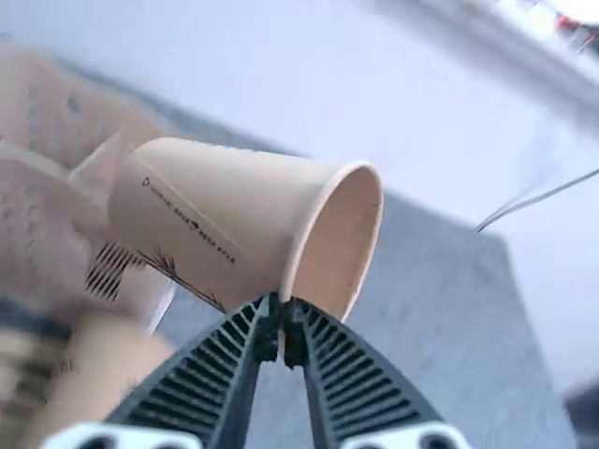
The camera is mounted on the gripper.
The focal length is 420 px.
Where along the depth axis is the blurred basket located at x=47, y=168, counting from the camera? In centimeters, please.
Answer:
About 20.6 cm.
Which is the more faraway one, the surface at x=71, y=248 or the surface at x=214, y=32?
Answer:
Farther: the surface at x=214, y=32
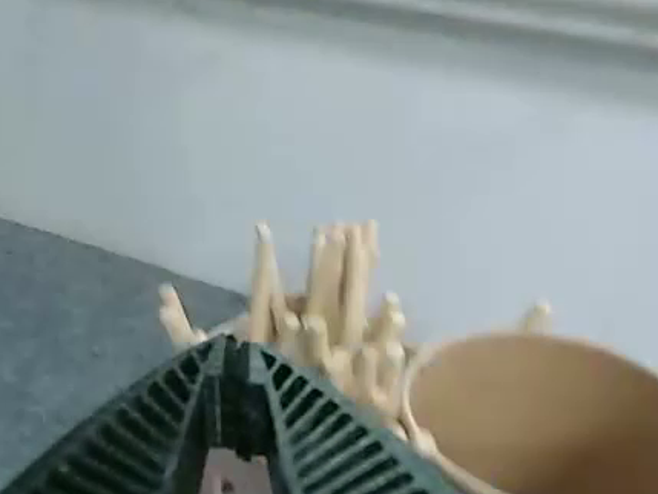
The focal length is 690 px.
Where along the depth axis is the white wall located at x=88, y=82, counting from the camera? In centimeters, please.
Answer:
About 51.9 cm.
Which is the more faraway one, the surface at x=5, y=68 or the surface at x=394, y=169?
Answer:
Farther: the surface at x=5, y=68
